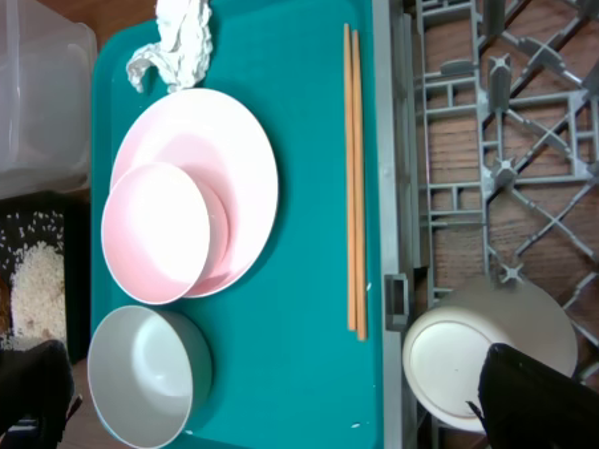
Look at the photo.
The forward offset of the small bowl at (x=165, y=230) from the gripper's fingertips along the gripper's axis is 29.8 centimeters.
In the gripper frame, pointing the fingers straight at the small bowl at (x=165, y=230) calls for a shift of 10.7 centimeters to the left and 12.2 centimeters down.
